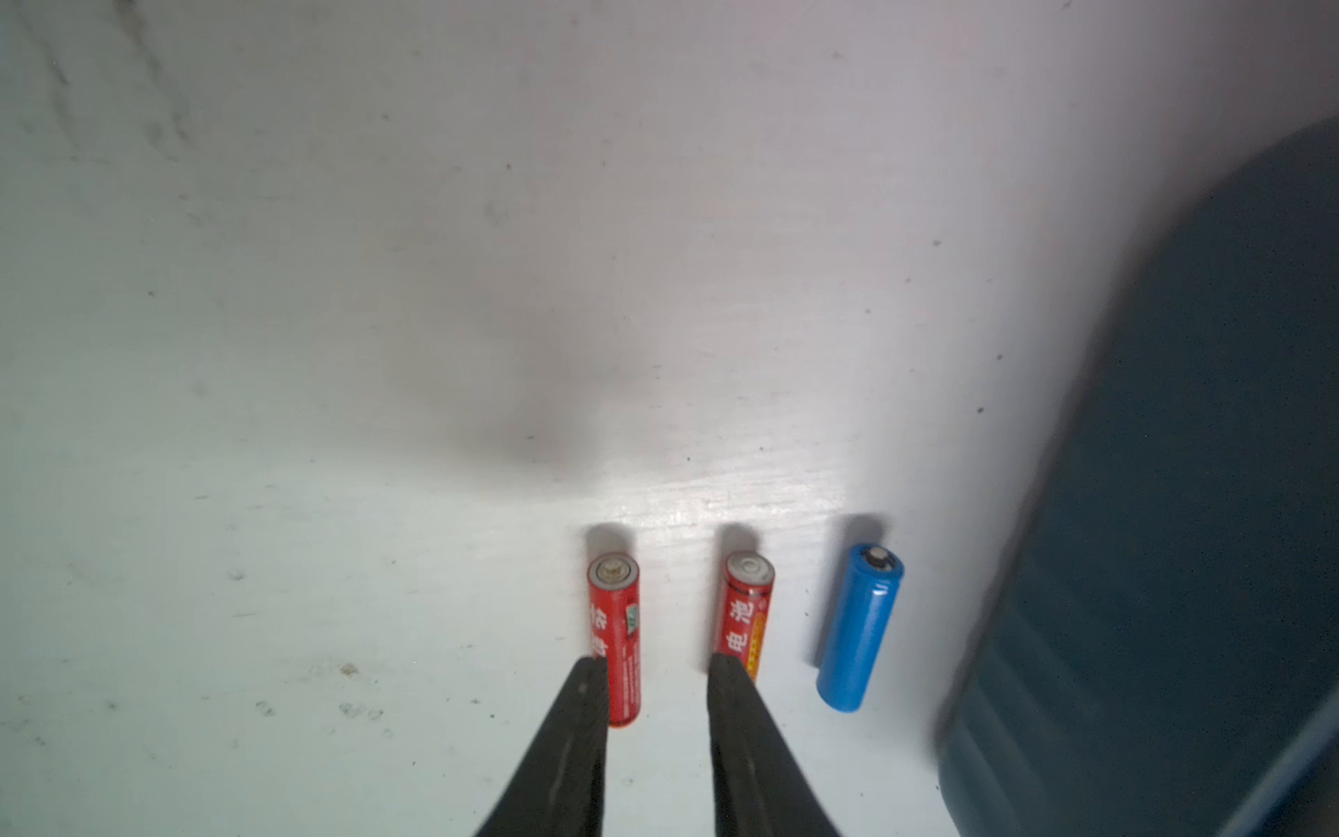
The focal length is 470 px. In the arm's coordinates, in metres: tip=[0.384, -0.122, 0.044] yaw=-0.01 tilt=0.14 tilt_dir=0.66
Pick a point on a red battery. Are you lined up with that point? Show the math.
Red battery: at (614, 638)
Spot straight below the gripper: (650, 562)
Offset right in the image ≈ -0.010 m
Offset up in the image ≈ -0.010 m
Image right, in the arm's axes = (cos(yaw), sin(yaw)) = (cos(-0.01), sin(-0.01)) = (1.000, -0.010)
Image up, in the arm's axes = (-sin(yaw), cos(yaw)) = (0.010, 1.000)
Move = offset right * image right + offset up * image up = -0.010 * (1.000, -0.010) + (-0.010) * (0.010, 1.000) = (-0.010, -0.010) m
New position = tip + move = (0.384, -0.122) + (-0.010, -0.010) = (0.374, -0.132) m
Distance to move = sqrt((-0.010)^2 + (-0.010)^2) = 0.014 m
Lined up (within 0.02 m)? 0.014 < 0.02, so yes
